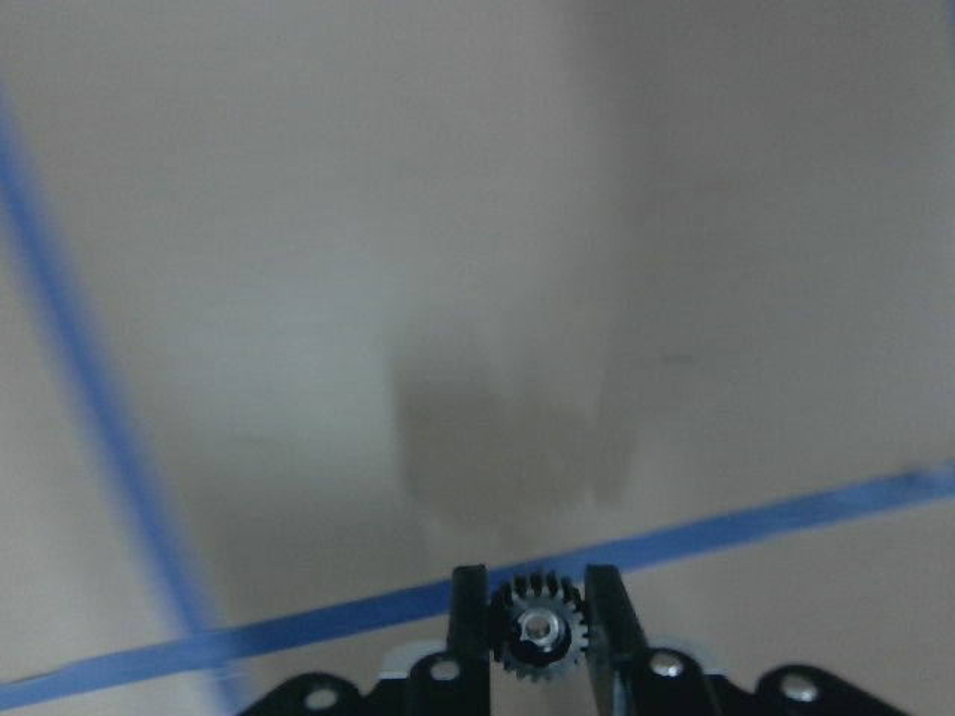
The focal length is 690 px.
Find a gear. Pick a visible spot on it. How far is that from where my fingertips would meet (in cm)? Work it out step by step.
Where the fingertips would meet: pixel (535, 608), depth ≈ 16.0 cm
Gear: pixel (539, 622), depth ≈ 13.6 cm
Ahead = object depth - fingertip depth = 13.6 - 16.0 = -2.4 cm
Right of the fingertips ≈ -0.1 cm
Down from the fingertips ≈ -0.6 cm
Straight-line distance = √(ahead² + right² + down²) = √((-2.4)² + (-0.1)² + (-0.6)²) = 2.5 cm
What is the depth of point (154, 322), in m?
0.171
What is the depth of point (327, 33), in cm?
16.1
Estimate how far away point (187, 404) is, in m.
0.175
